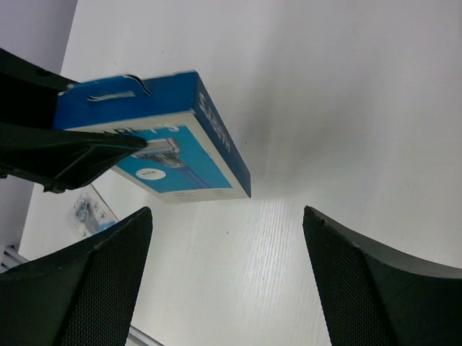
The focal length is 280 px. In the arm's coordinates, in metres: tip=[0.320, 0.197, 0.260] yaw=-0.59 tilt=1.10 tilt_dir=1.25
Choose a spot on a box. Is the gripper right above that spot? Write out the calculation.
Box: at (190, 162)
Spot straight below the gripper: (317, 218)
Gap right in the image ≈ -0.072 m
Gap up in the image ≈ 0.048 m
Image right, in the arm's axes = (cos(yaw), sin(yaw)) = (cos(-0.59), sin(-0.59)) = (0.831, -0.556)
Image up, in the arm's axes = (-sin(yaw), cos(yaw)) = (0.556, 0.831)
Move = gap right × image right + gap up × image up = -0.072 × (0.831, -0.556) + 0.048 × (0.556, 0.831) = (-0.033, 0.080) m
Goal = tip + move = (0.320, 0.197) + (-0.033, 0.080) = (0.287, 0.277) m
Distance to move = √((-0.033)² + 0.080²) = 0.087 m
Lined up (within 0.02 m)? 0.087 ≥ 0.02, so no
